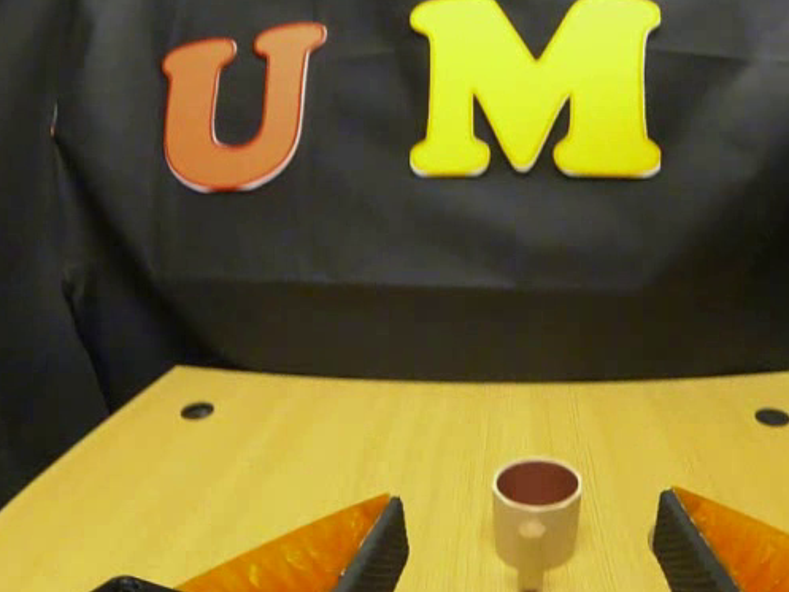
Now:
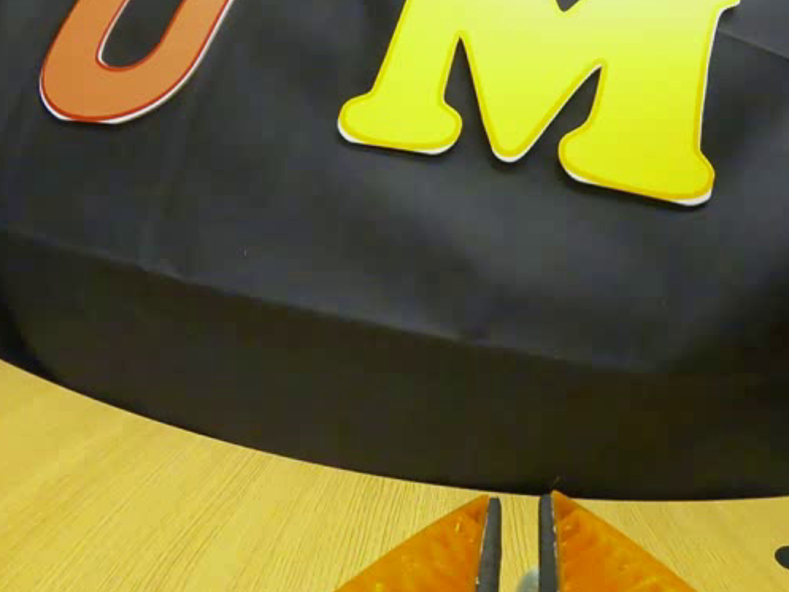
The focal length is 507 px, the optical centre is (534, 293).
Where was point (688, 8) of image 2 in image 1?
[622, 37]
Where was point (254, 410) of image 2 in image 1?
[395, 353]
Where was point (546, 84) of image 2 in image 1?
[537, 115]
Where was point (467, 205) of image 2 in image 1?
[504, 202]
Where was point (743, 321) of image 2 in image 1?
[703, 248]
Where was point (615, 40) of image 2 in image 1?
[575, 74]
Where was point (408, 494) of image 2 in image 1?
[501, 397]
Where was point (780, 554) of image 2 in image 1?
[759, 414]
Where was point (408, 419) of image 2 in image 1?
[495, 341]
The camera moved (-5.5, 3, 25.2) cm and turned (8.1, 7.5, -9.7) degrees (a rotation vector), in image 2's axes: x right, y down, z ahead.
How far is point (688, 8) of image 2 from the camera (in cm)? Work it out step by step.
In image 1: (622, 37)
Lens distortion: too large to triangulate
Depth ~ 40.2 cm
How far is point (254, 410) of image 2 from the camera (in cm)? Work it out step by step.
In image 1: (395, 353)
Lens distortion: too large to triangulate
Depth ~ 40.6 cm
